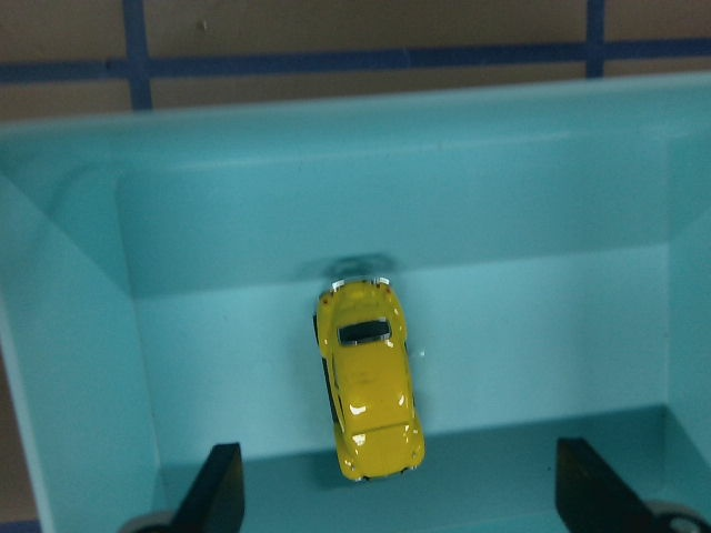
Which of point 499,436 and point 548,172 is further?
point 499,436

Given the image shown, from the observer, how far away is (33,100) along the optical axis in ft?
0.82

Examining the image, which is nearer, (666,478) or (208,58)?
(208,58)

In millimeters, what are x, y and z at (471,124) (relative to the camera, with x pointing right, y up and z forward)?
(53, 66, 242)

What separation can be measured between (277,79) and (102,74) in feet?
0.28

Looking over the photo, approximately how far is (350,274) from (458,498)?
14.5cm

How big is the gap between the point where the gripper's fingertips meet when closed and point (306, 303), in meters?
0.12

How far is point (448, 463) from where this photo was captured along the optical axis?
292 mm

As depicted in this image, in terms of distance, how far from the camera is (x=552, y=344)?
287 millimetres

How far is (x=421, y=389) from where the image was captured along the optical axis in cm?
28.4

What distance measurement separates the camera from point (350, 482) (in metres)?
0.29

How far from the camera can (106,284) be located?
23.5 centimetres

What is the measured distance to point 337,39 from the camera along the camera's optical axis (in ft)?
0.84

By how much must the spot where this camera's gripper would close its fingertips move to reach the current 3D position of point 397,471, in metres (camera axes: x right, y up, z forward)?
(0.007, -0.042, 0.090)

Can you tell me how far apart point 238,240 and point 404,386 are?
4.28 inches

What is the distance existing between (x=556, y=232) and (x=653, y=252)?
0.06m

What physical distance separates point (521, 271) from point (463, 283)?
32mm

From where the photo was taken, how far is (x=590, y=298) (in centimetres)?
28.5

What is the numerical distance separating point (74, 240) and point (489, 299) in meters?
0.20

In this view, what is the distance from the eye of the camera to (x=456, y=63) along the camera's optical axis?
0.26 meters

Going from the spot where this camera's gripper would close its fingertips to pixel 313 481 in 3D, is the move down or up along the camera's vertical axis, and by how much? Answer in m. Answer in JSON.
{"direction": "down", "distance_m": 0.061}

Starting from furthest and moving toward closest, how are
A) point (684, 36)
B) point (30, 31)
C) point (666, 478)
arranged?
point (666, 478) > point (684, 36) > point (30, 31)

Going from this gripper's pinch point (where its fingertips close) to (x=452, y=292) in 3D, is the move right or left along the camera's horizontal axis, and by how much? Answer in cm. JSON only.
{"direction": "right", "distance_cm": 3.9}

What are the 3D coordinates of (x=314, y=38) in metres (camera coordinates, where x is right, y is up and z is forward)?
(-0.021, 0.113, 0.256)

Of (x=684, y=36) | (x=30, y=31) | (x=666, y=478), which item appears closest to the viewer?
(x=30, y=31)

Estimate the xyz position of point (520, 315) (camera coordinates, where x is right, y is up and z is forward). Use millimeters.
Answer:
(89, -27, 283)

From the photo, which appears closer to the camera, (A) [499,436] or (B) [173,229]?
(B) [173,229]
